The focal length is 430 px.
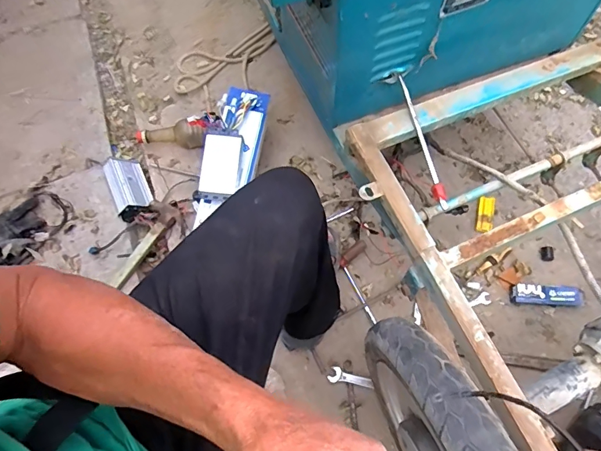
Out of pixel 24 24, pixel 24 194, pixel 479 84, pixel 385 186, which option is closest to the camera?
pixel 385 186

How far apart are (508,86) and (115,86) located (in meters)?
1.149

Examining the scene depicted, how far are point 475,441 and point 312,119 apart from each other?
984 mm

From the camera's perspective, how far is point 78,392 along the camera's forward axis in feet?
1.125

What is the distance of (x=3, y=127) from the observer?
127.2 cm

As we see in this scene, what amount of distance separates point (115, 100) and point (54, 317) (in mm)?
1189

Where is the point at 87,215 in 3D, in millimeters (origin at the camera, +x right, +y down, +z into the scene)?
(-538, -25, 1126)

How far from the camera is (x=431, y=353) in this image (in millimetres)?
568

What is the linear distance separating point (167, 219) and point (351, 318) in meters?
0.504

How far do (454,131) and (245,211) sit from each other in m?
0.898

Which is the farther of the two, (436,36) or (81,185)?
(81,185)

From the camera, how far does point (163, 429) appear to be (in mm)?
418

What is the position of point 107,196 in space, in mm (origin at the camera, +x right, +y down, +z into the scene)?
(-492, -74, 1132)

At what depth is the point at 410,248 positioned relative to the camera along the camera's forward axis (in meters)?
0.699

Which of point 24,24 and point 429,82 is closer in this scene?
point 429,82

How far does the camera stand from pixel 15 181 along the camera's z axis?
1195 mm

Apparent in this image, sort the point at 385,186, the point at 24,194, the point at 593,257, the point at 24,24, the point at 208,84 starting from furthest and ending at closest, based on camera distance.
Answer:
the point at 24,24 > the point at 208,84 > the point at 24,194 > the point at 593,257 > the point at 385,186

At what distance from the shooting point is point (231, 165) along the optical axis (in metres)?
1.086

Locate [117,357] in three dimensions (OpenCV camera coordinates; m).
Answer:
(-0.129, 0.093, 0.314)

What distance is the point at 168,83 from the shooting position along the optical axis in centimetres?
133.3

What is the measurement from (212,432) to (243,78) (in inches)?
47.51

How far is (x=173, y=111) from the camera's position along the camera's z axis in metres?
1.289

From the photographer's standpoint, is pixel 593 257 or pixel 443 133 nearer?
pixel 593 257
